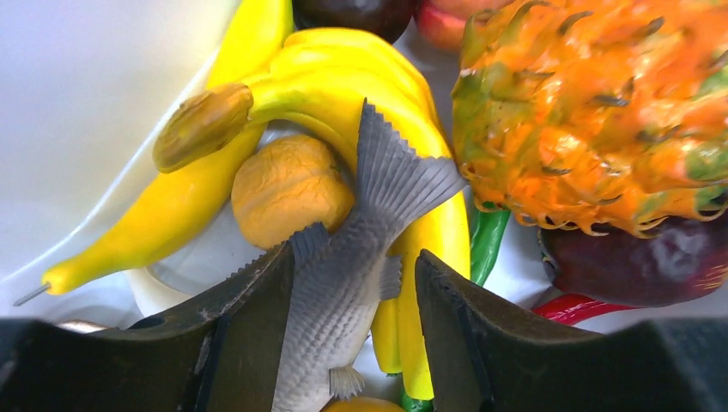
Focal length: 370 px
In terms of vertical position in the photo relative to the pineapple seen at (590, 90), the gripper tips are further down.
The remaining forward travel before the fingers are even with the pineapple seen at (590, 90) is 19 mm.
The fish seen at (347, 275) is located 9 mm from the end effector's fingertips.
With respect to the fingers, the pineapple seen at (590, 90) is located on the right.
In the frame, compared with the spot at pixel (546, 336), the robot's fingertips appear higher.
